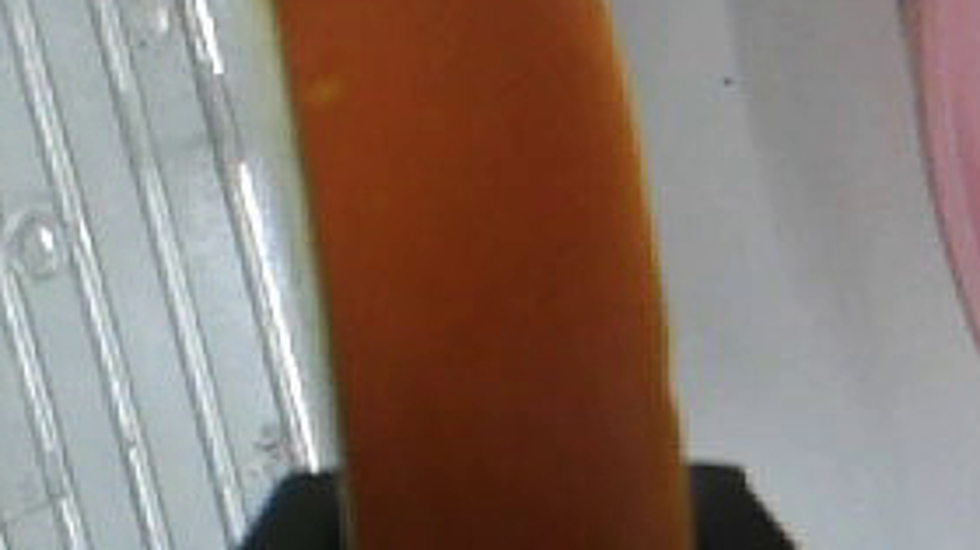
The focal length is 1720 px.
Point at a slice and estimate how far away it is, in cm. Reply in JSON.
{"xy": [449, 57], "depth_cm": 9.7}
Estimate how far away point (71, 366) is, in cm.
23.1
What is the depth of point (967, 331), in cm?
22.8
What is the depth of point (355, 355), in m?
0.092
